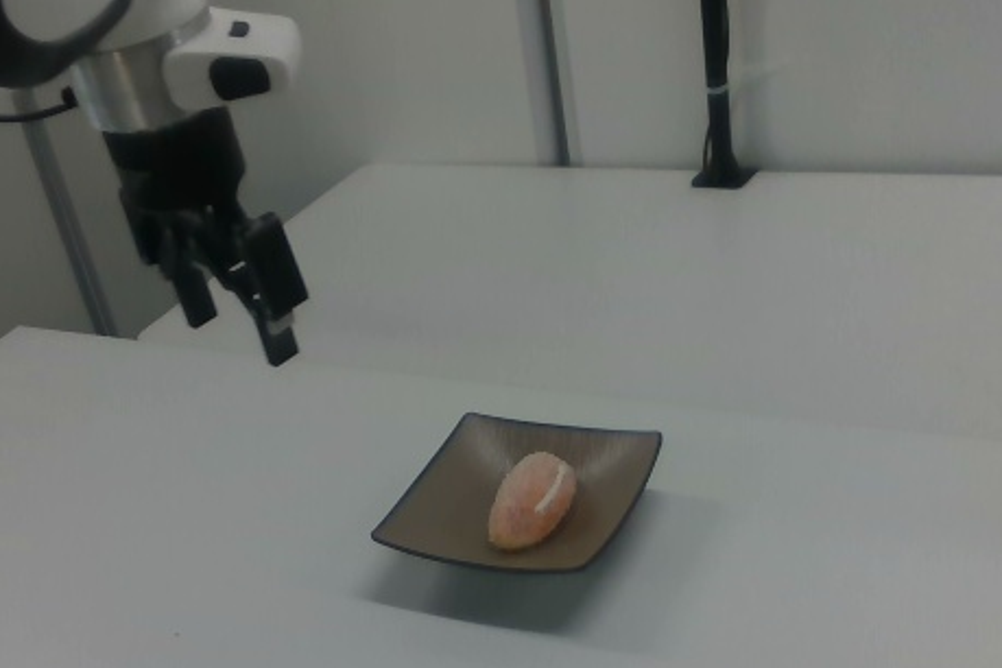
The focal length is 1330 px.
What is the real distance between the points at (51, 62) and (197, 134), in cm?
11.9
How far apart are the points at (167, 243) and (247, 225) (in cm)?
8.8
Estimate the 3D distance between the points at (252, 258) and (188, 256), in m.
0.08
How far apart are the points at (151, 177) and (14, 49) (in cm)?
14.2
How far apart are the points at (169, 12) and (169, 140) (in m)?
0.07
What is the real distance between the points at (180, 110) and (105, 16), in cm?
8.1
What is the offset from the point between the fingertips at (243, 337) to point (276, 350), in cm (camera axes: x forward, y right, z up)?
-4.2, 2.7, -1.2
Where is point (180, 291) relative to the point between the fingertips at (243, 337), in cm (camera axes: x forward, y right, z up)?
0.6, -4.3, 3.1
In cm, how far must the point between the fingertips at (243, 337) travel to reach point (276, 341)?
5.6
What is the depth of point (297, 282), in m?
0.80
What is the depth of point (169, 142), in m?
0.76
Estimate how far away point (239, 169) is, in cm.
79.5
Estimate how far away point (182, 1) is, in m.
0.72
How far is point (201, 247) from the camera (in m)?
0.81
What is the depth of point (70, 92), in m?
0.77
